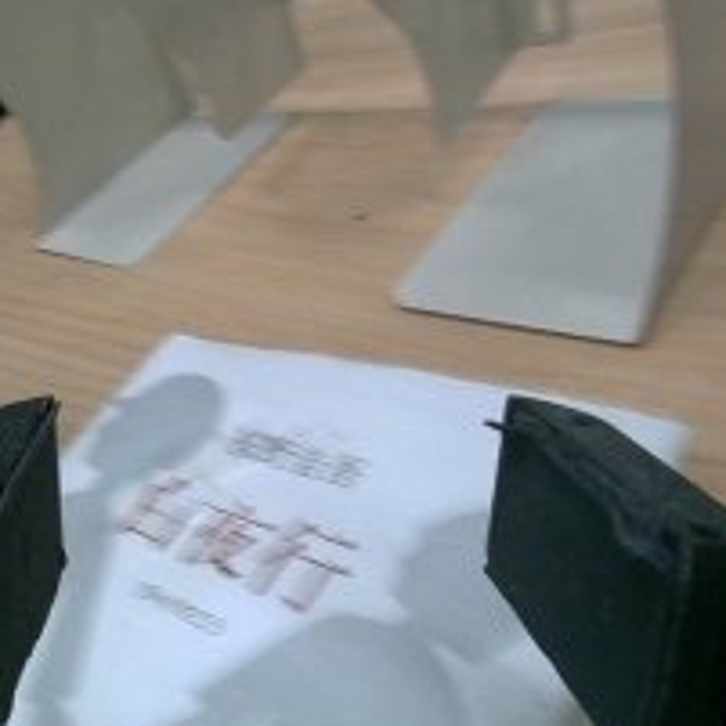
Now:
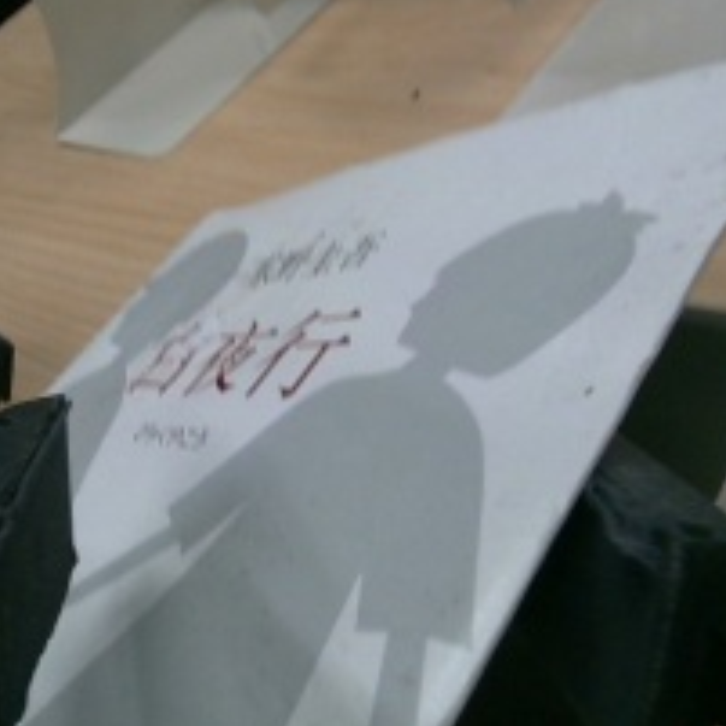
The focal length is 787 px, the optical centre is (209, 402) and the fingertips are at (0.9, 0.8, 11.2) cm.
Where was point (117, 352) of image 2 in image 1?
[97, 477]
